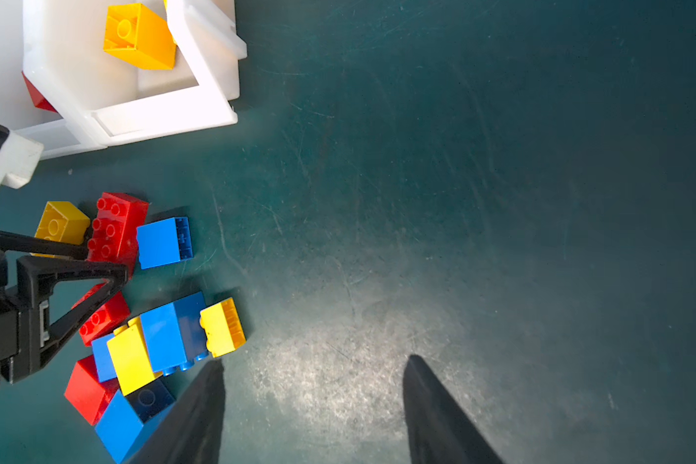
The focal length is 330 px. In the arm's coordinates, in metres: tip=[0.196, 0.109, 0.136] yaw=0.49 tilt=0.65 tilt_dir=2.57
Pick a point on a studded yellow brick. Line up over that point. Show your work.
Studded yellow brick: at (220, 324)
Where the gripper would land: (372, 291)
Error right in the image ~ -0.105 m
Error up in the image ~ -0.025 m
Image right, in the arm's axes = (cos(yaw), sin(yaw)) = (cos(0.49), sin(0.49)) = (0.882, 0.471)
Image up, in the arm's axes = (-sin(yaw), cos(yaw)) = (-0.471, 0.882)
Move = error right * image right + error up * image up = -0.105 * (0.882, 0.471) + (-0.025) * (-0.471, 0.882) = (-0.081, -0.072) m
Target = tip + move = (0.196, 0.109) + (-0.081, -0.072) = (0.115, 0.037) m
Length of the move = sqrt((-0.081)**2 + (-0.072)**2) = 0.108 m
Lined up already (within 0.02 m)? 0.108 >= 0.02, so no
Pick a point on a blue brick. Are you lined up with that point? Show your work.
Blue brick: at (164, 244)
Where the gripper would land: (372, 291)
Error right in the image ~ -0.157 m
Error up in the image ~ 0.027 m
Image right, in the arm's axes = (cos(yaw), sin(yaw)) = (cos(0.49), sin(0.49)) = (0.882, 0.471)
Image up, in the arm's axes = (-sin(yaw), cos(yaw)) = (-0.471, 0.882)
Move = error right * image right + error up * image up = -0.157 * (0.882, 0.471) + 0.027 * (-0.471, 0.882) = (-0.151, -0.050) m
Target = tip + move = (0.196, 0.109) + (-0.151, -0.050) = (0.045, 0.059) m
Length of the move = sqrt((-0.151)**2 + (-0.050)**2) = 0.159 m
Lined up (within 0.02 m)? 0.159 >= 0.02, so no
